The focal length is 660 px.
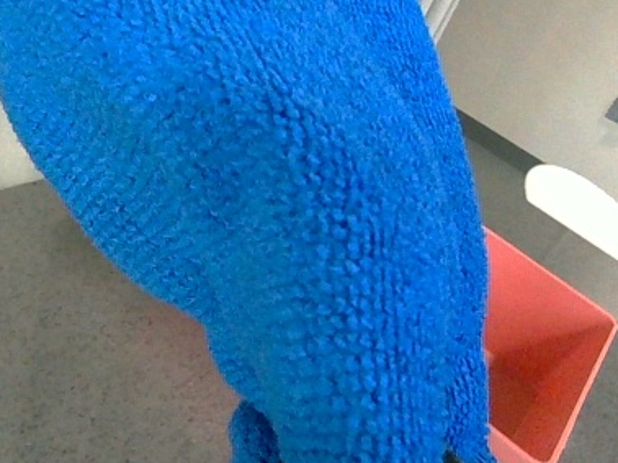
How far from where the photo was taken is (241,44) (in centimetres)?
9.5

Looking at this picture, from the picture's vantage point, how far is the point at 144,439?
420 mm

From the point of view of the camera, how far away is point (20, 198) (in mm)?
583

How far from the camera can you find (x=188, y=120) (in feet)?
0.288

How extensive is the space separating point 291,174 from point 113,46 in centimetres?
3.7

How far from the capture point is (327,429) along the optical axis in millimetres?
68

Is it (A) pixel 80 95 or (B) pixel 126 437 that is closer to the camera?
(A) pixel 80 95

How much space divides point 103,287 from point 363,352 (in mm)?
490

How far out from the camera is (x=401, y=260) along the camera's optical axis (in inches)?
2.99

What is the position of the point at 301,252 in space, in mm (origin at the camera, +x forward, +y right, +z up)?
(74, -1, -2)

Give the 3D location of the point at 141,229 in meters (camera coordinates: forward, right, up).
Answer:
(0.100, -0.026, 0.000)

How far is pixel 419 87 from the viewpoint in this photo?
0.135m

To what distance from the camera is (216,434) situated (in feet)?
1.468

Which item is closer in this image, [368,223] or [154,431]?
[368,223]

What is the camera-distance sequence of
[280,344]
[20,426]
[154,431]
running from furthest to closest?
[154,431] → [20,426] → [280,344]

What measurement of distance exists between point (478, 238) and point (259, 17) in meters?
0.056

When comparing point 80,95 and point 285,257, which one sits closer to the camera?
point 285,257

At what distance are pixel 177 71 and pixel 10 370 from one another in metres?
0.394

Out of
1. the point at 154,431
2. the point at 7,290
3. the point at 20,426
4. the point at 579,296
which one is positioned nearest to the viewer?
the point at 20,426

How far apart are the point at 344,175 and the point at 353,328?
0.019m

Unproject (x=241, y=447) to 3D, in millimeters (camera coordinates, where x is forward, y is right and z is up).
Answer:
(102, -11, -34)

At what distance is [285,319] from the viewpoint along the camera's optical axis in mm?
73
